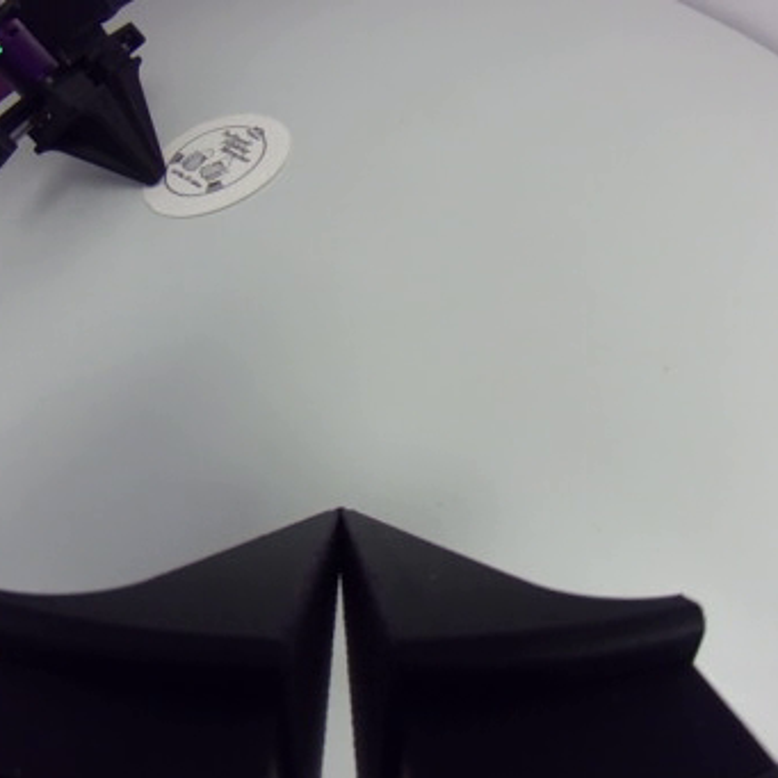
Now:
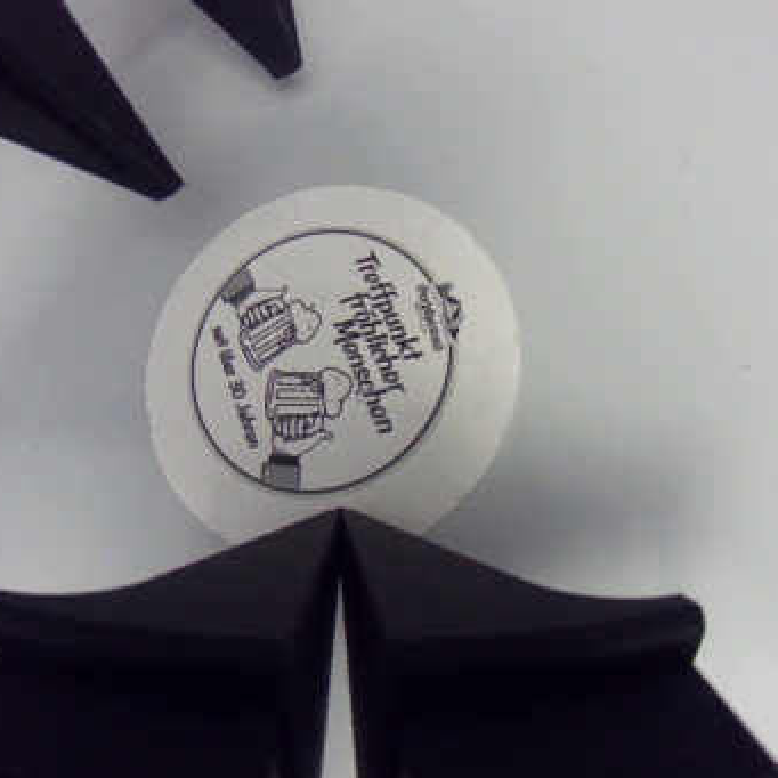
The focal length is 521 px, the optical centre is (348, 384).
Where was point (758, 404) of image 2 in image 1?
[448, 195]
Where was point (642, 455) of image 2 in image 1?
[391, 221]
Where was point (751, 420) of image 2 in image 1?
[445, 201]
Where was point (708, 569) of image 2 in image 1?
[437, 252]
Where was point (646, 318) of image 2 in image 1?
[386, 179]
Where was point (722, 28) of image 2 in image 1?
[438, 61]
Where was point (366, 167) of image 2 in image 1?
[255, 156]
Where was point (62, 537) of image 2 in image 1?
[106, 339]
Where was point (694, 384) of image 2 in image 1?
[412, 194]
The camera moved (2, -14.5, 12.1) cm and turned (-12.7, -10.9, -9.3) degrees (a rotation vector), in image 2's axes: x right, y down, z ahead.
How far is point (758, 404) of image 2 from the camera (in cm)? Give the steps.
In image 1: (448, 195)
Lens distortion: too large to triangulate
Depth: about 9.7 cm
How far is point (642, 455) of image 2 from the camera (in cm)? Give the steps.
In image 1: (391, 221)
Lens distortion: too large to triangulate
Depth: about 10.3 cm
